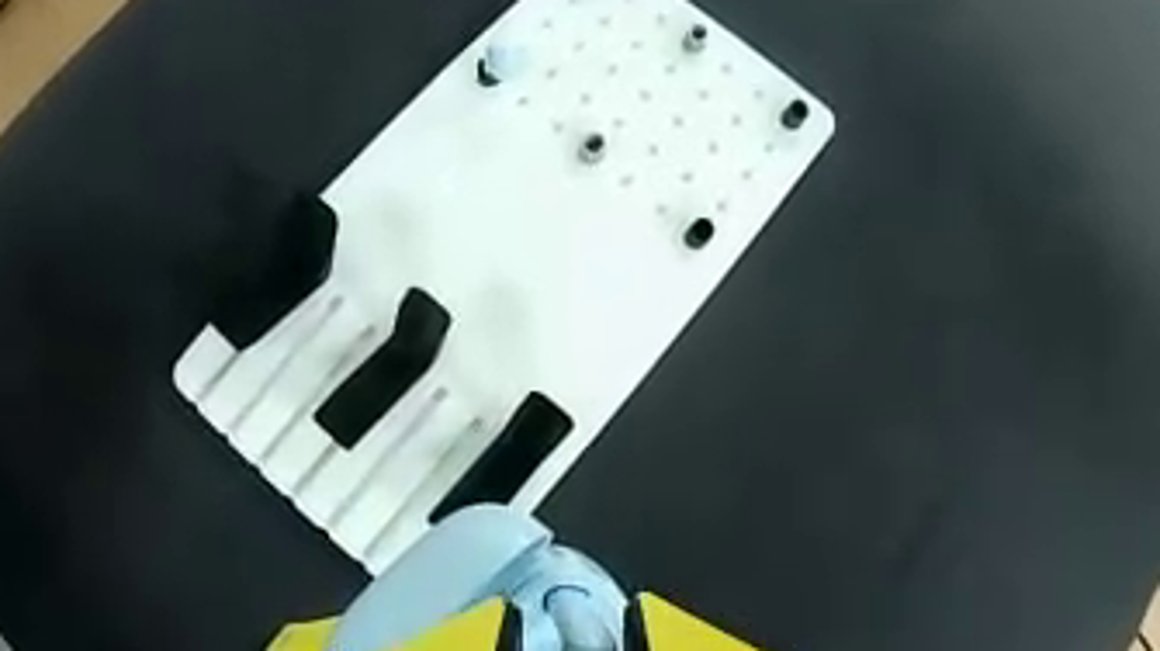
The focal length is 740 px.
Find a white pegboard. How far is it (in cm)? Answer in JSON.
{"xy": [566, 275], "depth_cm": 30.9}
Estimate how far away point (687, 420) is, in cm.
31.2
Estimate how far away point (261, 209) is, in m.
0.307
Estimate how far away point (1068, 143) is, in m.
0.363
